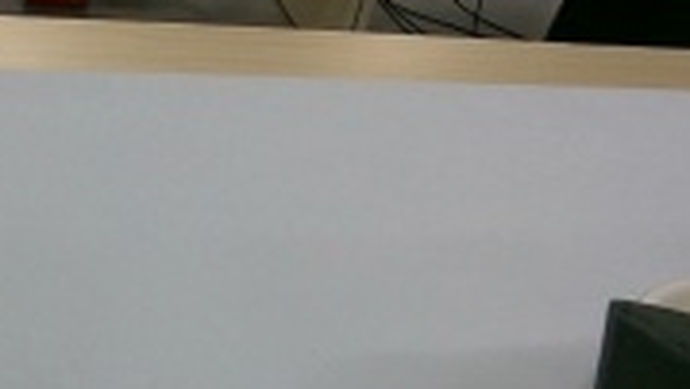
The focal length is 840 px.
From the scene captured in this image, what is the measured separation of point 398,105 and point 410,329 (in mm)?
145

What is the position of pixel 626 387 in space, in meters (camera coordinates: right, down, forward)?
(0.032, 0.022, 0.102)

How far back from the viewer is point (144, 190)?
29.3 centimetres

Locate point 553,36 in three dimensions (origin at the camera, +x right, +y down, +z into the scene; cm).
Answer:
(39.7, -30.7, 181.4)

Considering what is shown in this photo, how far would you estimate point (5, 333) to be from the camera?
22.2cm

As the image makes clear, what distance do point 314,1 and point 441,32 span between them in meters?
0.361

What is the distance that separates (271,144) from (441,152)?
0.073 meters

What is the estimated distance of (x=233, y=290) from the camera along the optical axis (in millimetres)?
263

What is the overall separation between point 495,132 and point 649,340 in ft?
0.977

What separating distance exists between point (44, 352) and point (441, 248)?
0.149 metres

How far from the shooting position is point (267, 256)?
0.282 meters

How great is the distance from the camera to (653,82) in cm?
50.7

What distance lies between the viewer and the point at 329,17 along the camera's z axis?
1.955 meters

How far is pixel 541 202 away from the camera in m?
0.354

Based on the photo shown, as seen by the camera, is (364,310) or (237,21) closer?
(364,310)

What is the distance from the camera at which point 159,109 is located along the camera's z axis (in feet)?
1.116

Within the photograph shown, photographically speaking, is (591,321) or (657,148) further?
(657,148)

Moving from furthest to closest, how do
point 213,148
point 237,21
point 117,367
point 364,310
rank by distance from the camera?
point 237,21, point 213,148, point 364,310, point 117,367

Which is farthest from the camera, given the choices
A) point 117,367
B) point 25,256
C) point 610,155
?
point 610,155

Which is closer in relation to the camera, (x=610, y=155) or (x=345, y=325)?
(x=345, y=325)

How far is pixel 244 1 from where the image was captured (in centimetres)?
216.3

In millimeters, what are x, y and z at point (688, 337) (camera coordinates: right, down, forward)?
(36, 16, 98)

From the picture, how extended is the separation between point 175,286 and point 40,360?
52 mm
